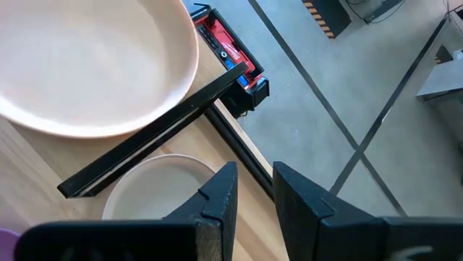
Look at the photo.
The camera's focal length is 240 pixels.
Is the purple plate at x=9, y=236 inside 0.23 m of the manipulator's finger tips? No.
Along the approach axis only, how far from the fingertips to the pink plate at x=98, y=61? Reply in plain English. In the gripper's forward direction, the gap from the tips to the pink plate at x=98, y=61 measures 0.132 m.
Need the left-right offset of the pink plate at x=98, y=61 wrt the fingertips. Reply in plain English. The lateral shift required before the jaws line up with the pink plate at x=98, y=61 is 0.140 m left.
